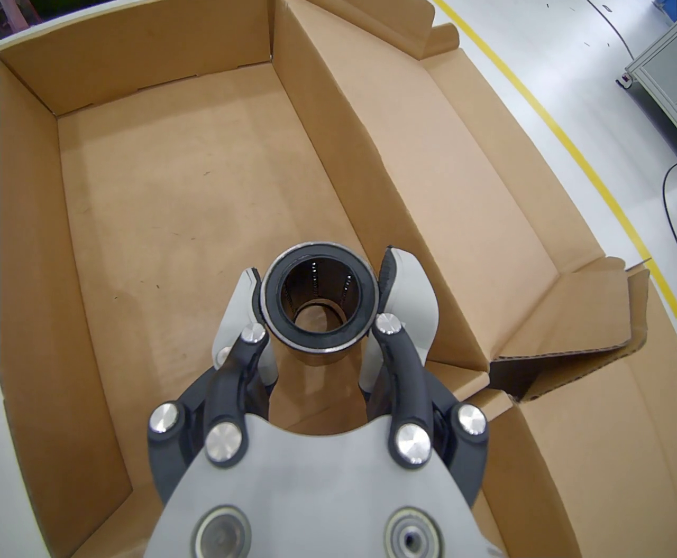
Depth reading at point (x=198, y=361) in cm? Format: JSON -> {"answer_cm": 16.9}
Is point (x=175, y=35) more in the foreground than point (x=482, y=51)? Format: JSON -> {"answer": true}
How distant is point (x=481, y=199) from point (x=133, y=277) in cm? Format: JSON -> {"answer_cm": 27.4}
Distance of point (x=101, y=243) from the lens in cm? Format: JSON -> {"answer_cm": 18.1}
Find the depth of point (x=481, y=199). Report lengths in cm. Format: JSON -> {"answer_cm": 20.3}
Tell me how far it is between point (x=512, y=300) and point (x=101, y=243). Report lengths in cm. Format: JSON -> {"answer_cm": 29.1}
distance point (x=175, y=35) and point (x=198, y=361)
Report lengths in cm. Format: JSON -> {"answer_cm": 25.7}
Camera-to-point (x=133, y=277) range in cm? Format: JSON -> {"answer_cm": 17.8}
